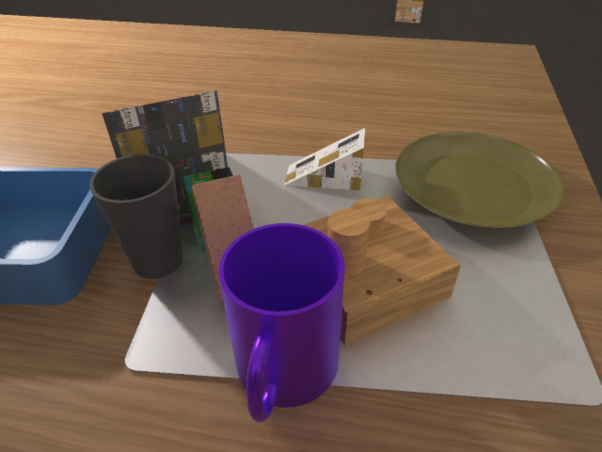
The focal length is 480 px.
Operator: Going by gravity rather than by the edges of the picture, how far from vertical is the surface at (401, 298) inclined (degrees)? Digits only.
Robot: 0
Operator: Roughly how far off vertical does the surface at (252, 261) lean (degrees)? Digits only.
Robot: 0
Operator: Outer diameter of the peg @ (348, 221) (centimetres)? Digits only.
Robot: 3.4
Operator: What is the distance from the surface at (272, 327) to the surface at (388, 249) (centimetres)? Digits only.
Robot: 17.0
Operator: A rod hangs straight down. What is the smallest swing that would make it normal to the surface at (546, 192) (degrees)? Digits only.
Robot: 29
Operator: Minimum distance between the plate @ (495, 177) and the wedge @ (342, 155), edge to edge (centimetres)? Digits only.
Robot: 3.9
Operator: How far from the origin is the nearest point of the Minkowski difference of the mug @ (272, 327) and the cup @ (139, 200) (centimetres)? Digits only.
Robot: 9.9
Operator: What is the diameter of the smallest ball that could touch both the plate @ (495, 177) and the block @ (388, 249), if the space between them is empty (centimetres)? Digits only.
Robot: 3.8
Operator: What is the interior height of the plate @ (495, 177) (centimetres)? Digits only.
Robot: 1.7
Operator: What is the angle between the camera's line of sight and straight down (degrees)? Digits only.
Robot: 48
